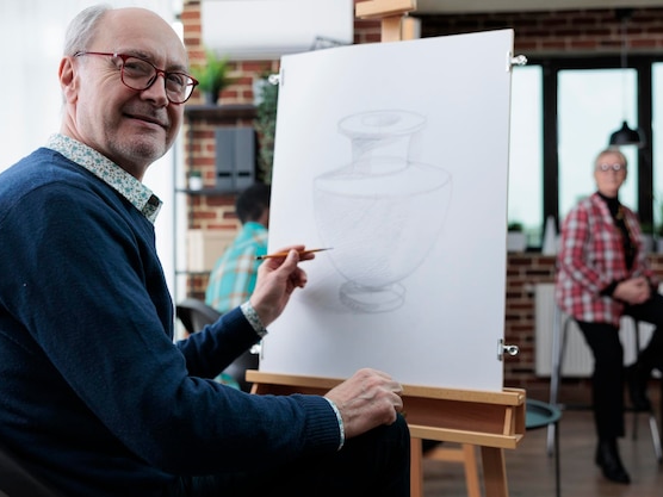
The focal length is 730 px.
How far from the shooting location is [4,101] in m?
2.66

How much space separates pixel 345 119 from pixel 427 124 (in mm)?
207

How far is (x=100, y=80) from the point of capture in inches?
47.9

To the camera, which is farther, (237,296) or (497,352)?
(237,296)

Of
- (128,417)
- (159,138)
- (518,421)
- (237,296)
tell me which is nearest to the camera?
(128,417)

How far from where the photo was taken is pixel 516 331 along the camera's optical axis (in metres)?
5.23

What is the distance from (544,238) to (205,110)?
263 centimetres

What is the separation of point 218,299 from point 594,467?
195cm

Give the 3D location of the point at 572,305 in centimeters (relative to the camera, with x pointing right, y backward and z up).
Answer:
(116, -351, -27)

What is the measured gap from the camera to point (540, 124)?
17.7ft

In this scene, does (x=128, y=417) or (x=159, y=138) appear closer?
(x=128, y=417)

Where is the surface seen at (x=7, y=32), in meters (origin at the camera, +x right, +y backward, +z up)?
(-1.18, -2.66, 0.79)

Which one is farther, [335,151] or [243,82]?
[243,82]

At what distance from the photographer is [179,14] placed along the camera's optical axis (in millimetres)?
4395

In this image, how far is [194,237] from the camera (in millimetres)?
4056

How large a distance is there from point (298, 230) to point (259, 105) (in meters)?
2.35

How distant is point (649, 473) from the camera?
338 centimetres

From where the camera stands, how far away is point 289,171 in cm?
183

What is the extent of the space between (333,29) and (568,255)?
1.68 metres

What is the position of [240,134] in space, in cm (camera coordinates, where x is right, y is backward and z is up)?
(-50, -402, 63)

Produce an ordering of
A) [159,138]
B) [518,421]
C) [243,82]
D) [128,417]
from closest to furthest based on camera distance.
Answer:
1. [128,417]
2. [159,138]
3. [518,421]
4. [243,82]

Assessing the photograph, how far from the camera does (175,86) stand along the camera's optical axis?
1321 millimetres

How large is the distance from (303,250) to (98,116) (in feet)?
2.07
